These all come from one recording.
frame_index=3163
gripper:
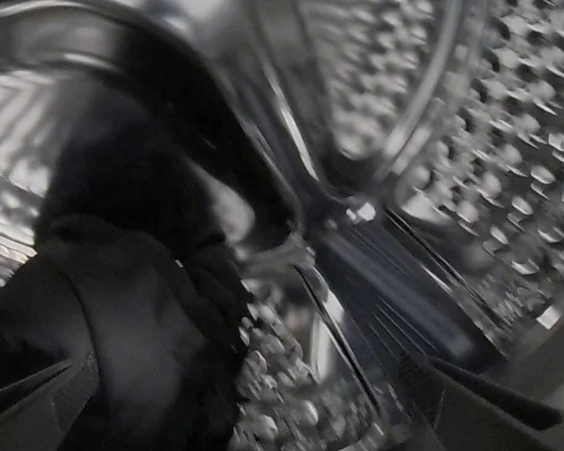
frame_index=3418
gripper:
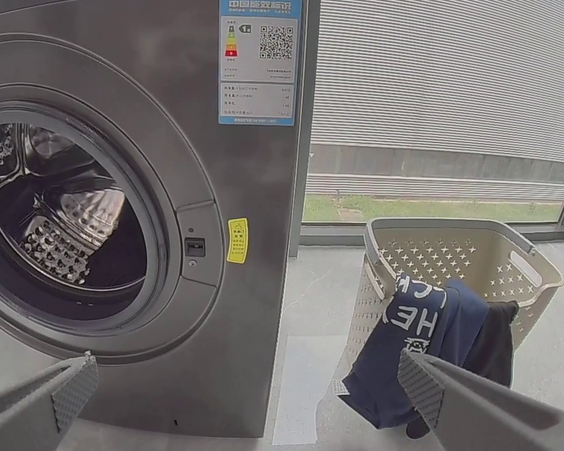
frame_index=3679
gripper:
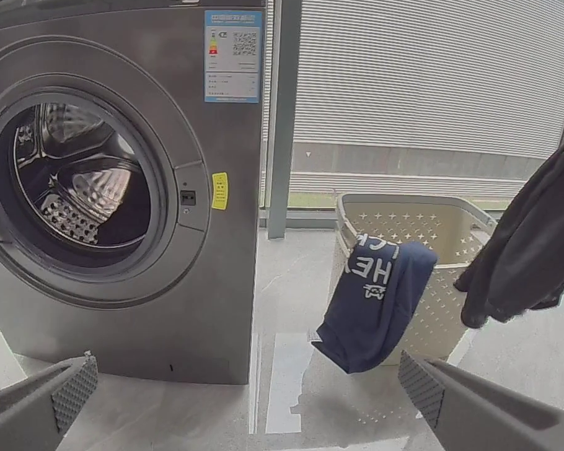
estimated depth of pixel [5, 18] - 276 mm
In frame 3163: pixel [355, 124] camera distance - 237 mm
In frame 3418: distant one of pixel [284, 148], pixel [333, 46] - Pixel [333, 46]
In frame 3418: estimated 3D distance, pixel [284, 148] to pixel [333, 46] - 840 mm
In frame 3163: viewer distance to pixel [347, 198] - 269 mm
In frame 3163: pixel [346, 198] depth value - 268 mm
